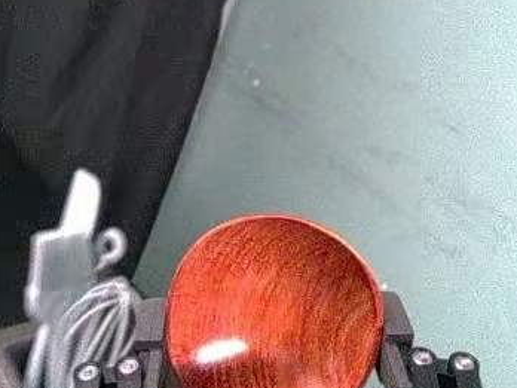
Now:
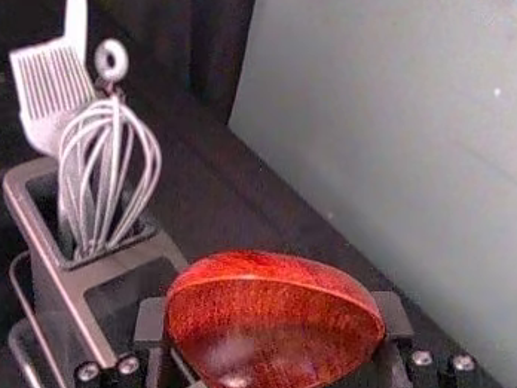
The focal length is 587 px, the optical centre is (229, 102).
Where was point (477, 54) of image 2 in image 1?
[369, 251]
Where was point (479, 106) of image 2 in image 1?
hidden
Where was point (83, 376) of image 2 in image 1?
on the gripper
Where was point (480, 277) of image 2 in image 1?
out of view
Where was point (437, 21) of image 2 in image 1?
[336, 217]
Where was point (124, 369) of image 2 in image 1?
on the gripper
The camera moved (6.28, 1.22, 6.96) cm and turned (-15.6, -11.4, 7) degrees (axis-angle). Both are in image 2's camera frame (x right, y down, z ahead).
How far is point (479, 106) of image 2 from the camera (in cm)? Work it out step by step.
In image 1: hidden, so can't triangulate
Depth by eye ≈ 72.1 cm
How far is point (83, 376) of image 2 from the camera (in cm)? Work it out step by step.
In image 1: it moves with the camera, so can't triangulate
Depth by eye ≈ 12.8 cm
